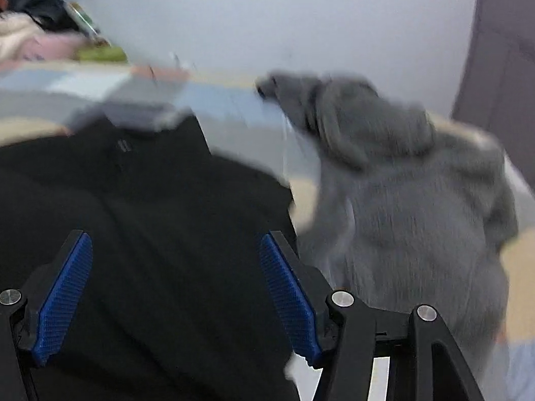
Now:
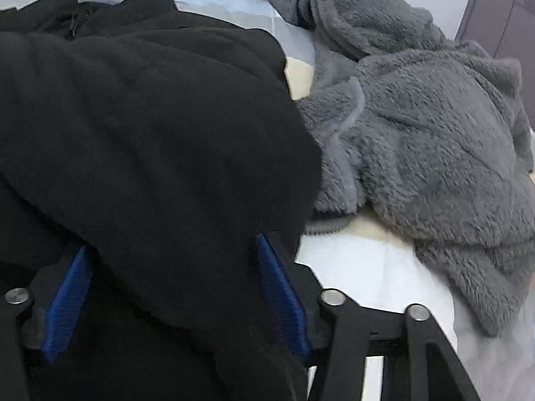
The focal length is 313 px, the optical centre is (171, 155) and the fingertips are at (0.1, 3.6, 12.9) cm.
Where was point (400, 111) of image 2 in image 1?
[382, 234]
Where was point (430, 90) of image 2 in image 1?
[408, 211]
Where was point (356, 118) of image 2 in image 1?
[346, 243]
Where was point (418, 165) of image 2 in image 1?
[390, 277]
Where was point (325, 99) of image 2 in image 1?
[324, 228]
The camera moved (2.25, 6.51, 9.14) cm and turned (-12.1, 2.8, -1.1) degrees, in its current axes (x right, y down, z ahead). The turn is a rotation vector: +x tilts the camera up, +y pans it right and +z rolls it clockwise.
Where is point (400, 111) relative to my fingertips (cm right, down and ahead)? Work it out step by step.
In image 1: (382, 234)
Lens distortion: too large to triangulate
Depth by eye ≈ 20.5 cm
Right of the camera ≈ 18.8 cm
Down from the camera ≈ -3.6 cm
Offset = (right, down, depth) - fingertips = (18.8, -3.6, 20.5) - (0.1, 3.6, 12.9) = (18.7, -7.2, 7.6) cm
Is that point where the fingertips would close? no
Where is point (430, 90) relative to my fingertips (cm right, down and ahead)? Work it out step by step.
In image 1: (408, 211)
Lens distortion: too large to triangulate
Depth by eye ≈ 19.8 cm
Right of the camera ≈ 22.5 cm
Down from the camera ≈ -5.7 cm
Offset = (right, down, depth) - fingertips = (22.5, -5.7, 19.8) - (0.1, 3.6, 12.9) = (22.4, -9.3, 6.9) cm
Is that point where the fingertips would close? no
